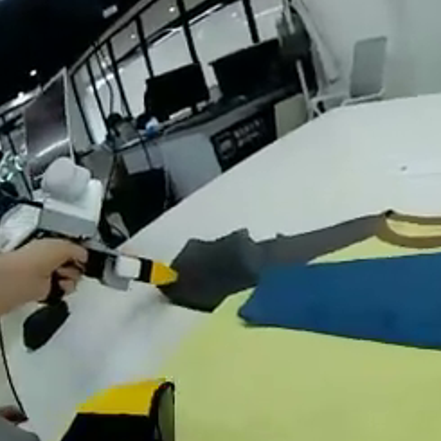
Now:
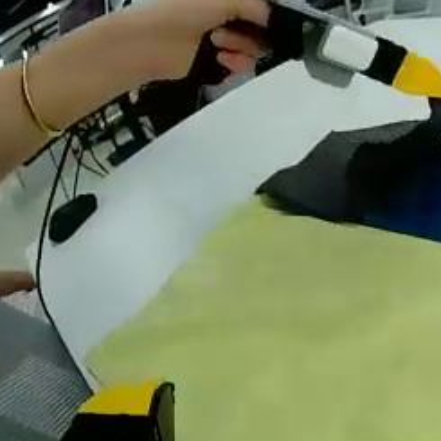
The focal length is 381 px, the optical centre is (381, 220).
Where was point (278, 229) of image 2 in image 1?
[245, 340]
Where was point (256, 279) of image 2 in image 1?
[223, 395]
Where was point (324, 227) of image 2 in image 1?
[290, 337]
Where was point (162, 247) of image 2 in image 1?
[132, 361]
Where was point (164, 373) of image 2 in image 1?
out of view
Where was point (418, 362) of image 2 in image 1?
out of view
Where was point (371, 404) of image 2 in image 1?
out of view
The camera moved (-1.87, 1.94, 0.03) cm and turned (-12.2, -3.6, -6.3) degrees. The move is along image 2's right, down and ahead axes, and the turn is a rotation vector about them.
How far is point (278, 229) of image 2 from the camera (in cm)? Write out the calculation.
Match in image 1: (245, 340)
Lens distortion: too large to triangulate
Depth by eye ~ 33.4 cm
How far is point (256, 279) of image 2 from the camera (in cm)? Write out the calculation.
Match in image 1: (223, 395)
Lens distortion: too large to triangulate
Depth by eye ~ 28.7 cm
